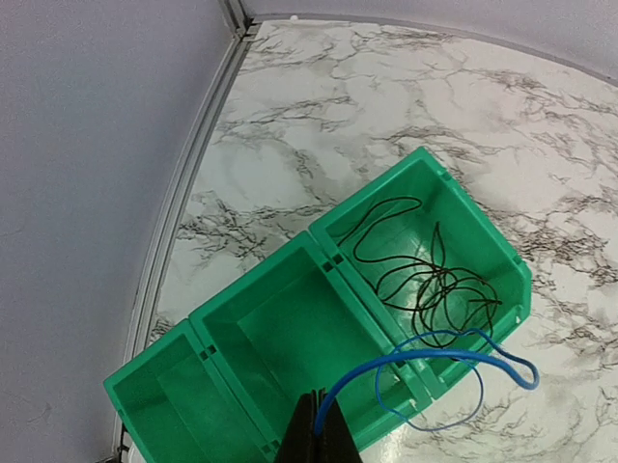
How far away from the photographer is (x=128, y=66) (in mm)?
298

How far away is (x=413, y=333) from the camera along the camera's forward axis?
11.39 inches

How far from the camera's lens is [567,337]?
265mm

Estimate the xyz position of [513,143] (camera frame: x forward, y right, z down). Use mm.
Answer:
(330, 237, -113)

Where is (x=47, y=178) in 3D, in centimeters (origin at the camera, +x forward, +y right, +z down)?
(23.4, -25.4, -5.6)

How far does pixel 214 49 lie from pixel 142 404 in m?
0.506

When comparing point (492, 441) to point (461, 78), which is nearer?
point (492, 441)

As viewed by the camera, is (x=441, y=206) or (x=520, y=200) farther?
(x=520, y=200)

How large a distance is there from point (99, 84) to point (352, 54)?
319mm

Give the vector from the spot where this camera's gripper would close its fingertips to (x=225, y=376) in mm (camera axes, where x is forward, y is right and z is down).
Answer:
(138, -70, 54)

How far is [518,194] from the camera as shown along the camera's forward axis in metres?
0.314

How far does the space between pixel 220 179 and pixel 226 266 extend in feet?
0.342

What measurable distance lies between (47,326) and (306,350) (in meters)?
0.275

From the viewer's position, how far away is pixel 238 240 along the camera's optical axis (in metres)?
0.345

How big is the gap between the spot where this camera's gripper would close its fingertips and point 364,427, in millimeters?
183

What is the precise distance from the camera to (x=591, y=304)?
0.879 ft

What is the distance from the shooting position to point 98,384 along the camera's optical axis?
32.8 centimetres

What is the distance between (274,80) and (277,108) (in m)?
0.051

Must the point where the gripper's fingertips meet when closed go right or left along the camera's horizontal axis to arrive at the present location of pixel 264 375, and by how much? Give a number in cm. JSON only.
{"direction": "left", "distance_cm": 4.8}

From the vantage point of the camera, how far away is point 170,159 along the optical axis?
0.421 m

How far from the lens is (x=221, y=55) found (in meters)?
0.473

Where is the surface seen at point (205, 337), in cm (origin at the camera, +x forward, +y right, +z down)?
(24.0, -8.7, 7.9)

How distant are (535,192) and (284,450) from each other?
372mm

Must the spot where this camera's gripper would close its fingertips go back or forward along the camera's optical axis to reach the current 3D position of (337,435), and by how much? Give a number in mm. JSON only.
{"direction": "back", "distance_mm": 26}
